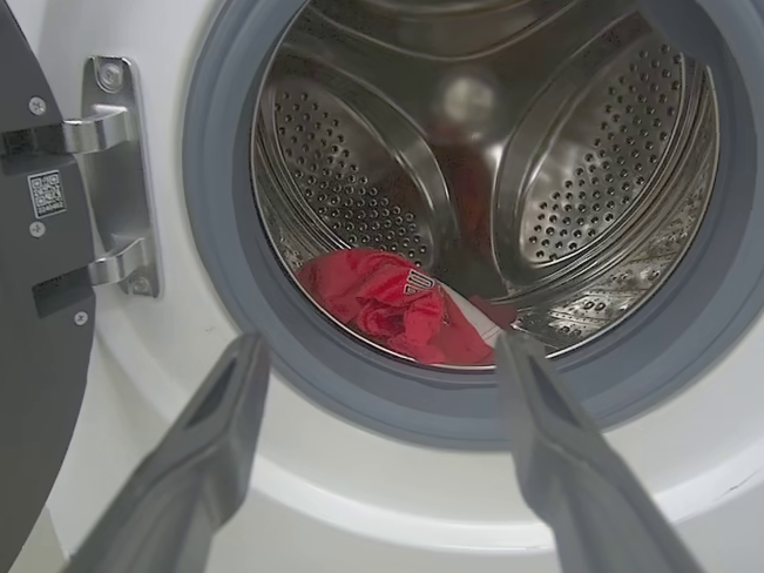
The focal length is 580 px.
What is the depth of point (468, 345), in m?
0.52
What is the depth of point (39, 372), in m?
0.30
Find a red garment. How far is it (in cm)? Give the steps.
Position in the image: (384, 298)
Opposite edges: (379, 343), (422, 271)
Size in pixels = √((422 - 379)² + (343 - 271)²) = 84 px
Real size ≈ 7.1 cm
Distance from the camera = focal length × real size / size in pixels = 580 × 7.1 / 84 = 49.0 cm
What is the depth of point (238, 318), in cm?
37.3
